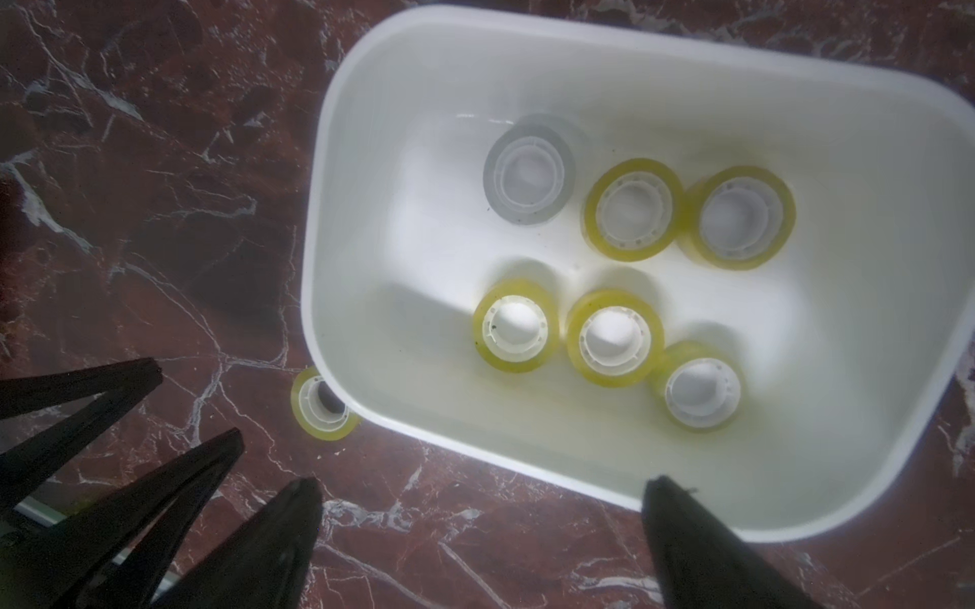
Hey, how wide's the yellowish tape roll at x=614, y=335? Roughly 1.9 in.
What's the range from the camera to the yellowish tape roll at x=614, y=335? Roughly 7.8 in.
